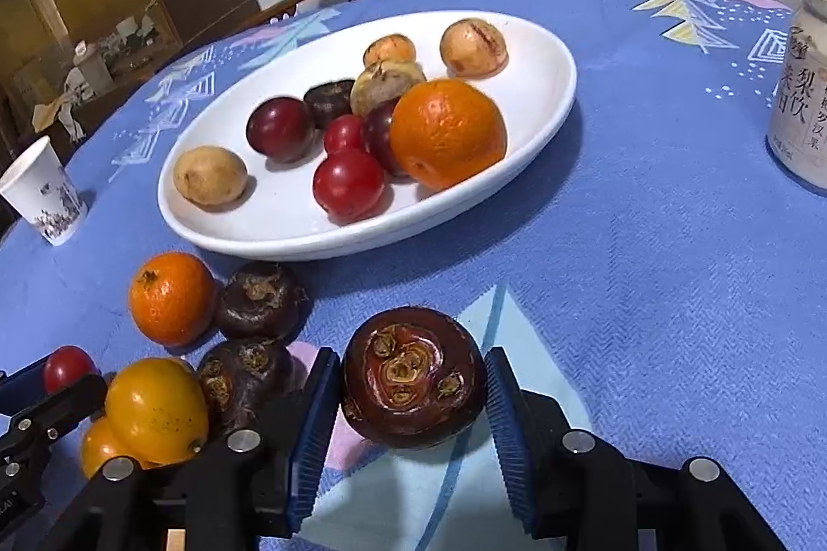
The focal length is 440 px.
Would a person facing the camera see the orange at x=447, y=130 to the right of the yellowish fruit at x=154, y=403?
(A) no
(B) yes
A
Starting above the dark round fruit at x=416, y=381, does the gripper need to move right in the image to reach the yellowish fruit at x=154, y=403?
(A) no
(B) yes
A
